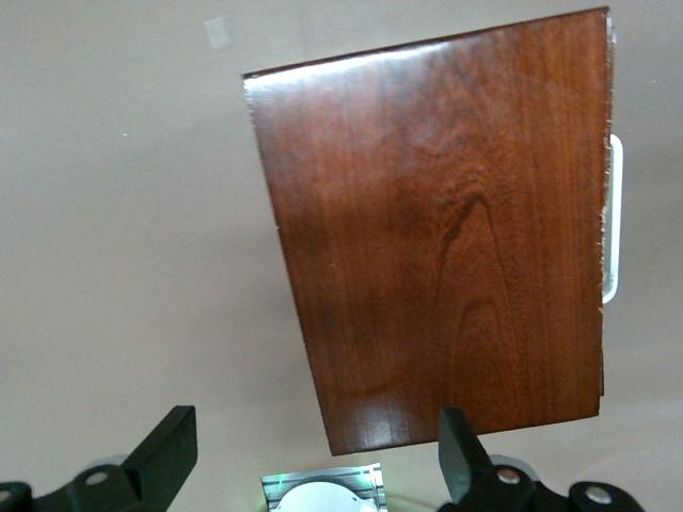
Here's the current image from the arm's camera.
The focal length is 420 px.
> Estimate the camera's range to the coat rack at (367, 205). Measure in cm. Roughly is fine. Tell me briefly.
There isn't a coat rack in this view.
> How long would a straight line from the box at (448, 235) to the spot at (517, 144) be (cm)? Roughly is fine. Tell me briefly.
Taking depth into account, the box at (448, 235) and the spot at (517, 144) are 8 cm apart.
